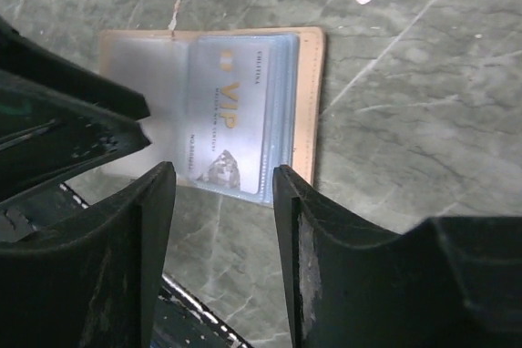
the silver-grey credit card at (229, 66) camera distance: 21.2 cm
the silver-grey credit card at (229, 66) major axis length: 9.0 cm
